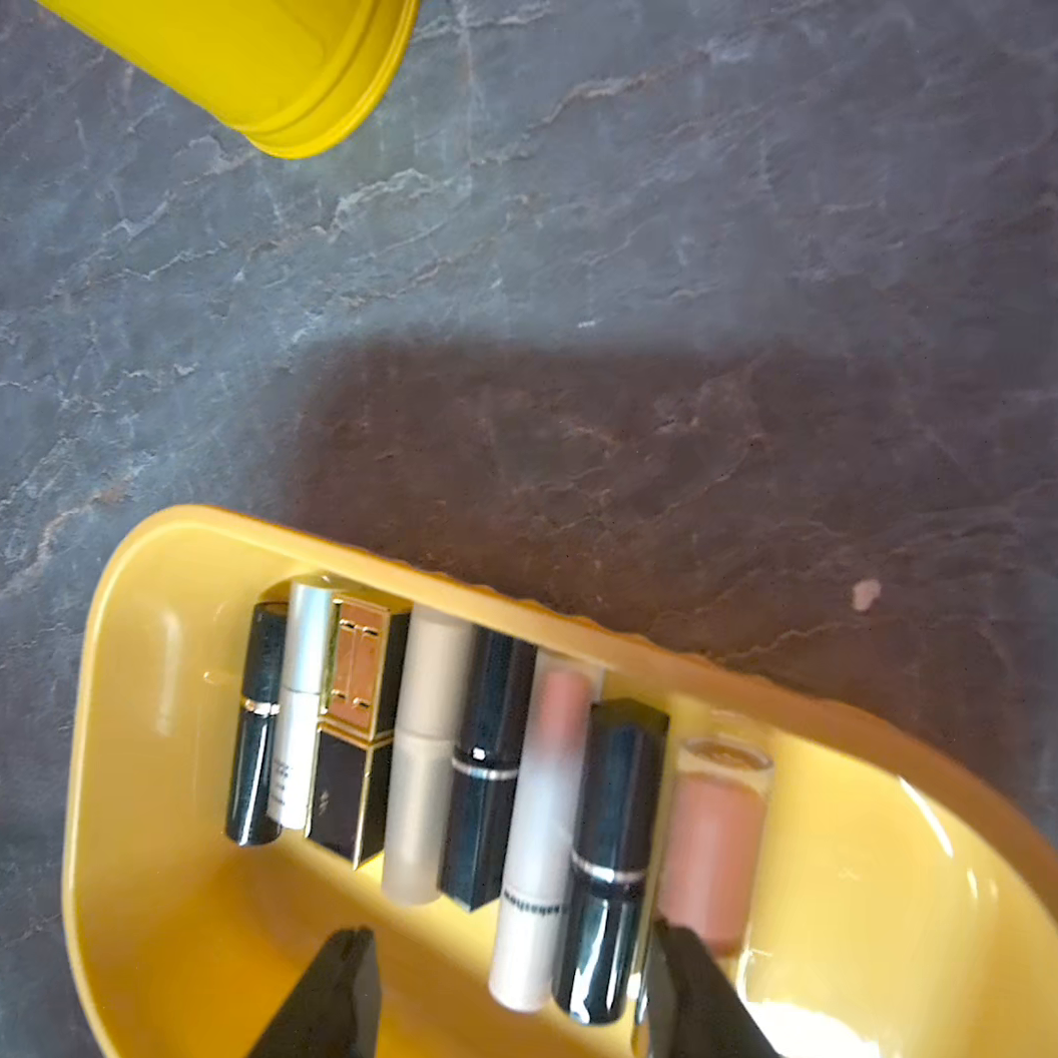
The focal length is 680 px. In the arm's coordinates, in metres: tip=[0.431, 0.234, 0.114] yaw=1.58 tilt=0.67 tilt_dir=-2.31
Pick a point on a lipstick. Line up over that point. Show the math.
Lipstick: at (628, 728)
Where the gripper would land: (671, 806)
Error right in the picture ≈ -0.010 m
Error up in the picture ≈ 0.016 m
Picture right, in the arm's axes = (cos(yaw), sin(yaw)) = (cos(1.58), sin(1.58)) = (-0.009, 1.000)
Picture up, in the arm's axes = (-sin(yaw), cos(yaw)) = (-1.000, -0.009)
Move = error right × picture right + error up × picture up = -0.010 × (-0.009, 1.000) + 0.016 × (-1.000, -0.009) = (-0.016, -0.010) m
Target = tip + move = (0.431, 0.234) + (-0.016, -0.010) = (0.415, 0.224) m
Length of the move = √((-0.016)² + (-0.010)²) = 0.019 m
Lined up before moving (within 0.02 m)? 0.019 < 0.02, so yes
